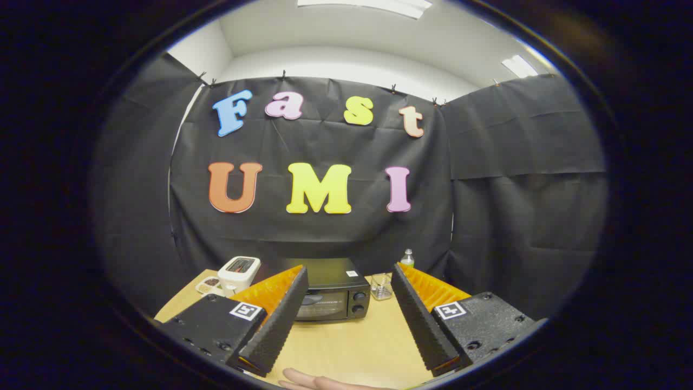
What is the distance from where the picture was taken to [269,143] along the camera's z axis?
2.818 feet

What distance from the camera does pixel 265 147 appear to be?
84.9 cm

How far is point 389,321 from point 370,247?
0.54 metres

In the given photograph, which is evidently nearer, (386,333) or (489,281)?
(386,333)

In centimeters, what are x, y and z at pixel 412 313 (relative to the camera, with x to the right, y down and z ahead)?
(3.7, 7.7, 8.3)

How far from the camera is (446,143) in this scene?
1124mm

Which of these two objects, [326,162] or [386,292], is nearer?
[386,292]

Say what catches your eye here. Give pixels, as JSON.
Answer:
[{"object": "wooden table", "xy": [352, 346]}]

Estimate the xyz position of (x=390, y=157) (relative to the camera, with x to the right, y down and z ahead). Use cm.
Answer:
(24.2, -31.5, 103.0)

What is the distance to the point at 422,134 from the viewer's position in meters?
1.10

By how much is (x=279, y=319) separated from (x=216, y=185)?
96.1 centimetres

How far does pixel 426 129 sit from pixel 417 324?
1.35 meters

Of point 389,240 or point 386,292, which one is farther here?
point 389,240

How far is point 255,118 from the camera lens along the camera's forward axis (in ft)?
2.72

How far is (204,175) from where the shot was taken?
0.70 meters

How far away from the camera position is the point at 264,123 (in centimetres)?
84.9

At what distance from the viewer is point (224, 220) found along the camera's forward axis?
2.435 ft

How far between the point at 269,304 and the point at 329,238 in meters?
0.83
